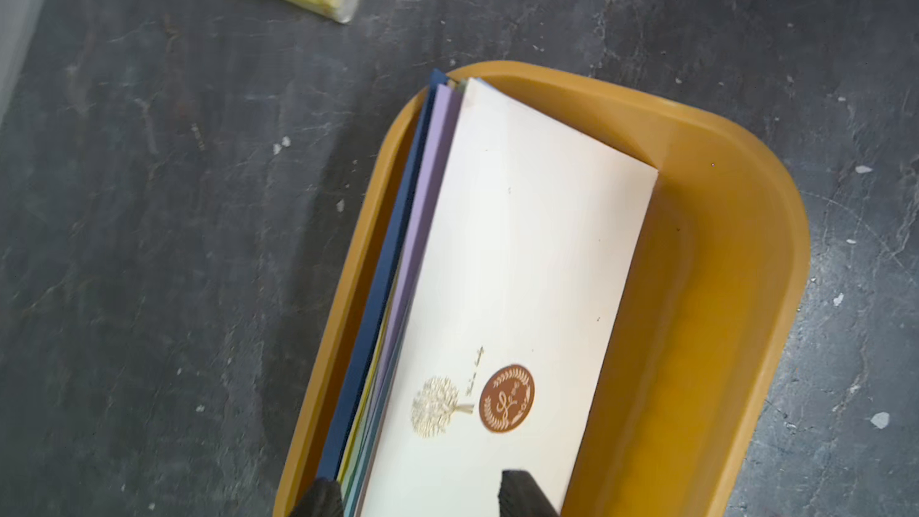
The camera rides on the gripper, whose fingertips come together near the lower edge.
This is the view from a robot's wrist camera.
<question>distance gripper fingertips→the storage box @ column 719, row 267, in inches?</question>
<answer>About 6.2 inches.</answer>
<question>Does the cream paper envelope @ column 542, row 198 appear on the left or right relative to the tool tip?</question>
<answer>Right, no doubt.</answer>
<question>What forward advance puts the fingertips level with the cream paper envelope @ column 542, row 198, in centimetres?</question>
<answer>Approximately 10.0 centimetres.</answer>
